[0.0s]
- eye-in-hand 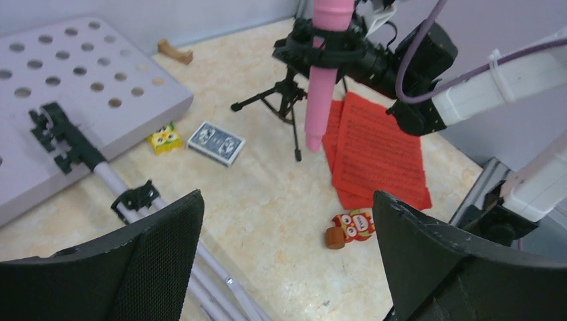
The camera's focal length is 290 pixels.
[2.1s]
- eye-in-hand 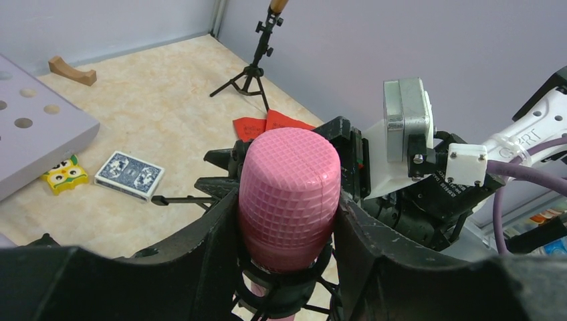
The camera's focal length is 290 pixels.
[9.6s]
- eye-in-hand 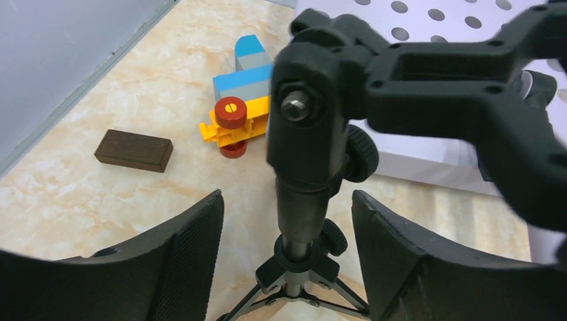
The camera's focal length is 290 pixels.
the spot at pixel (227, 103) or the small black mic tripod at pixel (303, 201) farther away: The spot at pixel (227, 103)
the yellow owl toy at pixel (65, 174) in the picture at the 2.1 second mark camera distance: 17 inches
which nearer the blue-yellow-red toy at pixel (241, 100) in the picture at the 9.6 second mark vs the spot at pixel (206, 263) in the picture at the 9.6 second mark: The spot at pixel (206, 263) in the picture at the 9.6 second mark
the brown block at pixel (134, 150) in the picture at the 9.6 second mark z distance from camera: 10 inches
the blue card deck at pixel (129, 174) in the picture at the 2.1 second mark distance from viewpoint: 19 inches
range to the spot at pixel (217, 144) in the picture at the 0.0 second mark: 21 inches
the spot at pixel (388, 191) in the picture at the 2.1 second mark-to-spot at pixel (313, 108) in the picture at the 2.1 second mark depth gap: 28 inches
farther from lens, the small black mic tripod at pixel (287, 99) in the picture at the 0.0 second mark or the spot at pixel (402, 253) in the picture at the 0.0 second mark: The small black mic tripod at pixel (287, 99) in the picture at the 0.0 second mark
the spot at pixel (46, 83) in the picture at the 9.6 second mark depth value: 13 inches
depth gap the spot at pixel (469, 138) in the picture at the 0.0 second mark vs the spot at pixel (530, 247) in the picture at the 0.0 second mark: 6 inches
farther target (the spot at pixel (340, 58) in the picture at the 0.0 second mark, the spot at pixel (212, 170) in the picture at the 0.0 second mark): The spot at pixel (212, 170) in the picture at the 0.0 second mark
